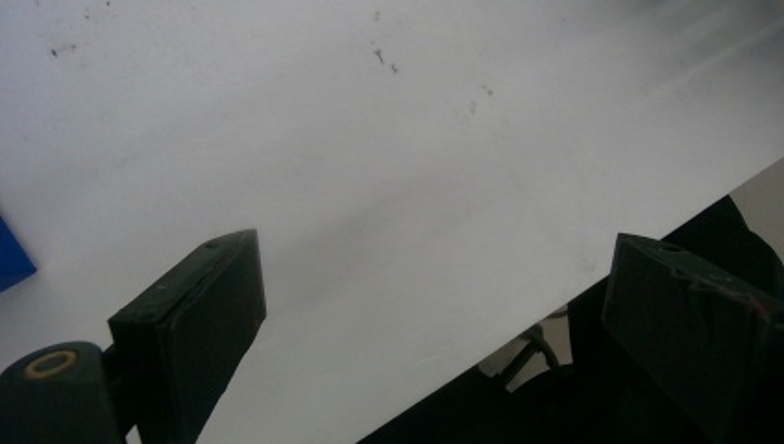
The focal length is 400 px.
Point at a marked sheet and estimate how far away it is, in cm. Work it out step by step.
Location: (370, 167)
Edge pixels: (10, 221), (685, 221)
Span in the image = 685 - 10 = 675 px
Physical span ≈ 34.4 cm
Depth = focal length × physical span / span in the image = 400 × 34.4 / 675 = 20.4 cm
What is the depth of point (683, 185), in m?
0.239
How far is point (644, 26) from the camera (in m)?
0.238
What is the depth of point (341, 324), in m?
0.196
